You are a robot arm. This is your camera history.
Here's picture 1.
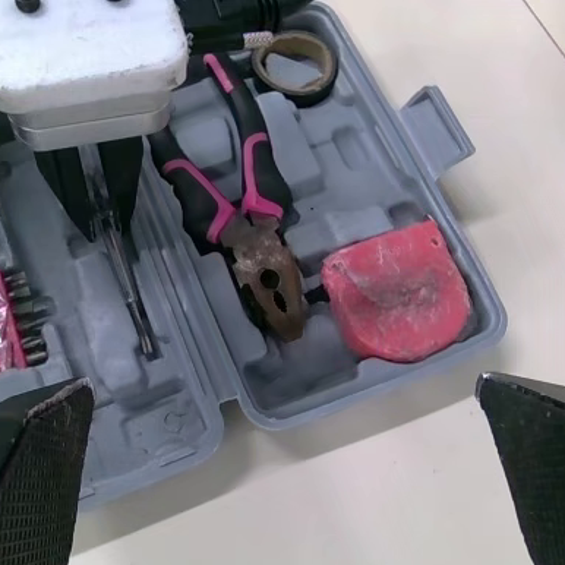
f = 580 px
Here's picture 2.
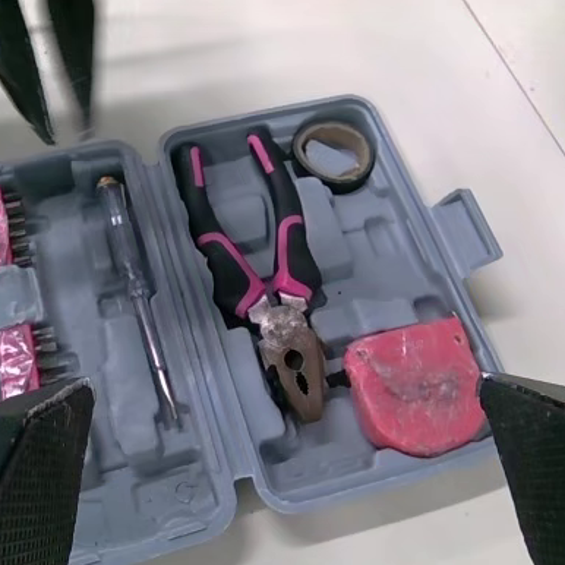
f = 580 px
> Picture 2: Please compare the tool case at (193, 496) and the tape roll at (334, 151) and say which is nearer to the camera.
the tool case
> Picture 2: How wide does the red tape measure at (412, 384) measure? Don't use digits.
six centimetres
